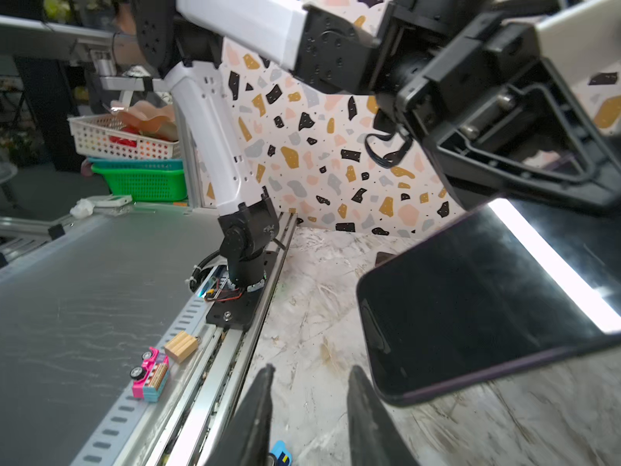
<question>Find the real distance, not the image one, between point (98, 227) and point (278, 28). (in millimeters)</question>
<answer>629 mm.</answer>
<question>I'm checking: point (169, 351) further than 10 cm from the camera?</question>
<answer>Yes.</answer>
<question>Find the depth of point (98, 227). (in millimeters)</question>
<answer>622 mm.</answer>
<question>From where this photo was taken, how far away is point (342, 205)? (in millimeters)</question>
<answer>732 mm.</answer>
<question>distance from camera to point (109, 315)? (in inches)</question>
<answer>15.8 in.</answer>
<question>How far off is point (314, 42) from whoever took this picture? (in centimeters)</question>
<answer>23.0 cm.</answer>
